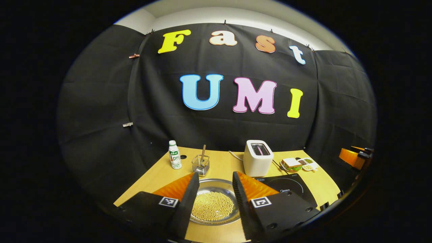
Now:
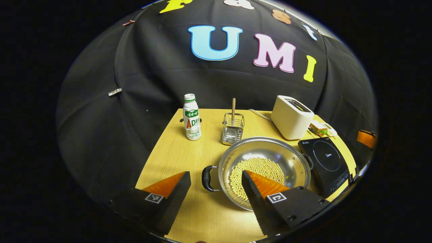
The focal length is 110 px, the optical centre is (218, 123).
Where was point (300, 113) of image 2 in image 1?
[255, 158]
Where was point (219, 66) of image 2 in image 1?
[204, 115]
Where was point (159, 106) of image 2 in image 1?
[160, 141]
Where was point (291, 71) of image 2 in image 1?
[272, 111]
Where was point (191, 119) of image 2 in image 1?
[172, 156]
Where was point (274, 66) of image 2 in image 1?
[253, 110]
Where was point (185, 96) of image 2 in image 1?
[170, 141]
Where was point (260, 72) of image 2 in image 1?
[239, 118]
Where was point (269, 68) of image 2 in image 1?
[248, 113]
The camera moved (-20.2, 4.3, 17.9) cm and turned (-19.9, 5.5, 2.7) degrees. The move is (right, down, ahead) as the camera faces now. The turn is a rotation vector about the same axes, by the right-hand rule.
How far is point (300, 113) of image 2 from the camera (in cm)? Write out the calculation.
Same point in image 1: (255, 158)
Lens distortion: too large to triangulate
Depth by eye ~ 34.4 cm
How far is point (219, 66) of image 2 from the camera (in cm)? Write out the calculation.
Same point in image 1: (204, 115)
Lens distortion: too large to triangulate
Depth by eye ~ 58.1 cm
